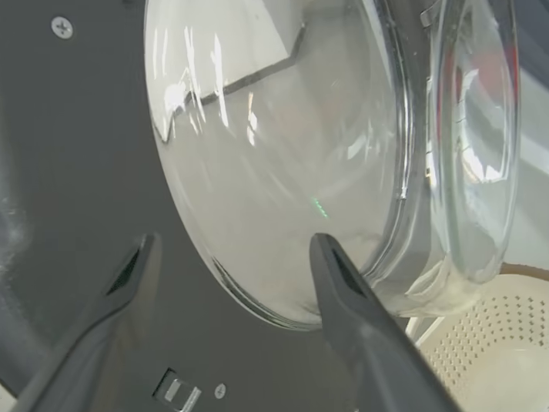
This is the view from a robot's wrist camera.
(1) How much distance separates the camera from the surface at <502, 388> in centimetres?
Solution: Approximately 50.1 cm.
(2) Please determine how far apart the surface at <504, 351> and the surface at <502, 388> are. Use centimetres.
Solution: Approximately 4.5 cm.
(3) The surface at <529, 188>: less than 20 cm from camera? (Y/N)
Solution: N.
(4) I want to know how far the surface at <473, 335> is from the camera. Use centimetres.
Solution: Approximately 48.5 cm.
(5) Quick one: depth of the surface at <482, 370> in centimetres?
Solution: Approximately 50.9 cm.
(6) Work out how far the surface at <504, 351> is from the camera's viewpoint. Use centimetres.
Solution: Approximately 50.1 cm.
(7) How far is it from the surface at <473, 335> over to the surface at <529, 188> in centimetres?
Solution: Approximately 18.3 cm.
